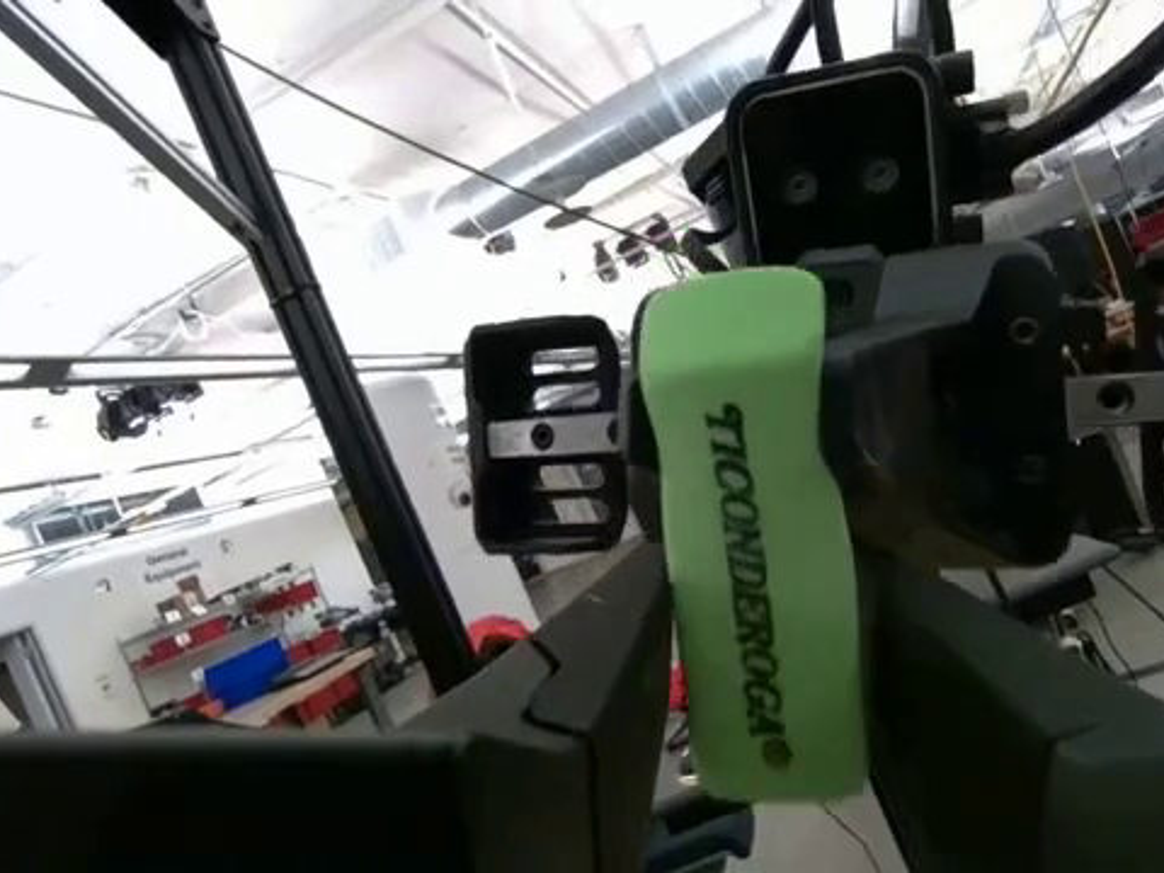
- What depth does the camera see the green eraser @ (762, 561) at, in inches?
- 3.6 inches
- How long does the green eraser @ (762, 561) measure from end to end, in inches?
- 2.5 inches
- Judging by the image, how wide do you think the green eraser @ (762, 561) is, in inches?
- 0.8 inches
